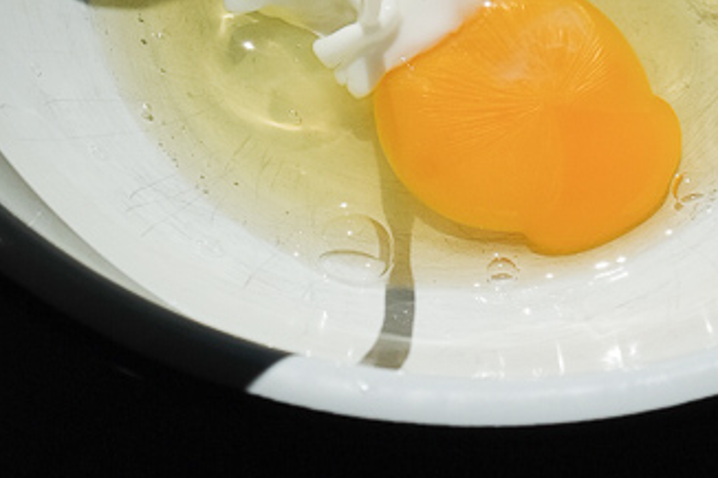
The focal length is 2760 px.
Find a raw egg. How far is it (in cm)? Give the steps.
Location: (531, 124)
Edge pixels: (379, 82), (677, 161)
Span in the image = √((677 - 379)² + (161 - 82)²) = 308 px
Real span ≈ 4.6 cm
Distance = focal length · real span / span in the image = 2760 · 4.6 / 308 = 41.2 cm
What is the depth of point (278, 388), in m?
0.30
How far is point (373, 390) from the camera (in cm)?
30.5
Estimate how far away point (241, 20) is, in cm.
44.0
